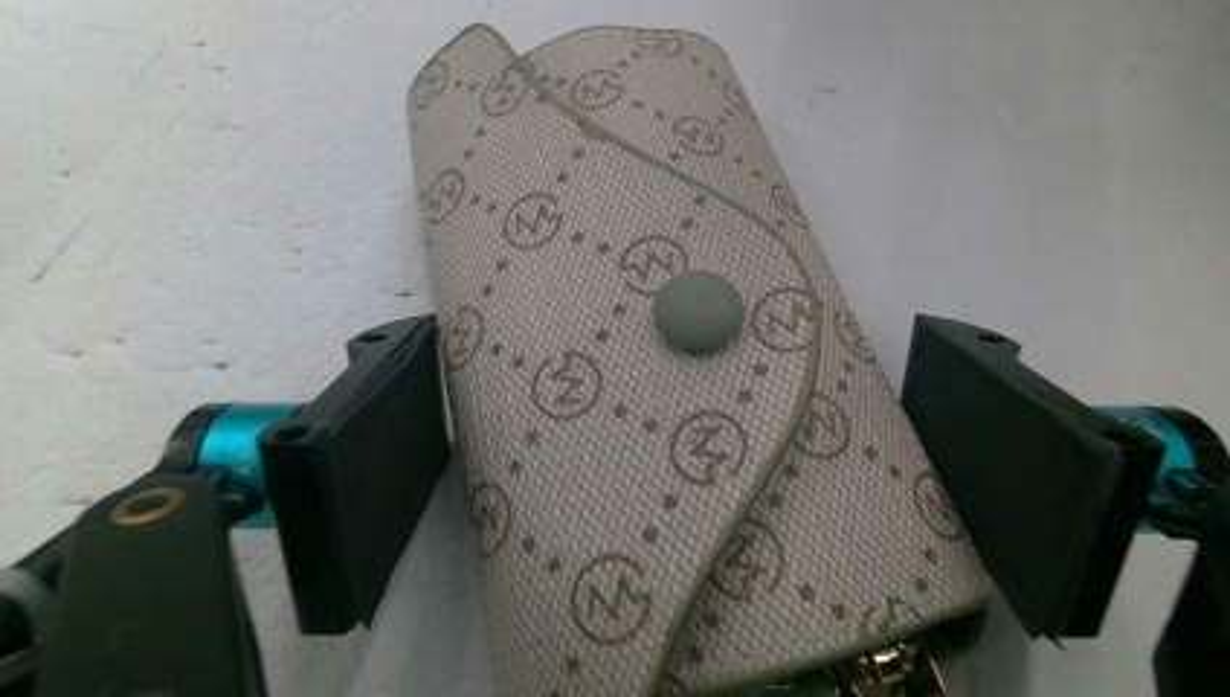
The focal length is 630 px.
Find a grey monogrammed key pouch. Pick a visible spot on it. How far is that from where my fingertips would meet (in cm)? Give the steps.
Where the fingertips would meet: at (669, 390), depth: about 11.4 cm
Grey monogrammed key pouch: at (723, 541), depth: about 6.4 cm
Ahead = object depth - fingertip depth = 6.4 - 11.4 = -5.0 cm
Right of the fingertips: about 0.1 cm
Down from the fingertips: about 1.2 cm
Total distance = sqrt(ahead^2 + right^2 + down^2) = sqrt((-5.0)^2 + 0.1^2 + 1.2^2) = 5.1 cm
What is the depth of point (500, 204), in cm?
8.7
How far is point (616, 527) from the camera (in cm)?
6.6
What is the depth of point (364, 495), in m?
0.07
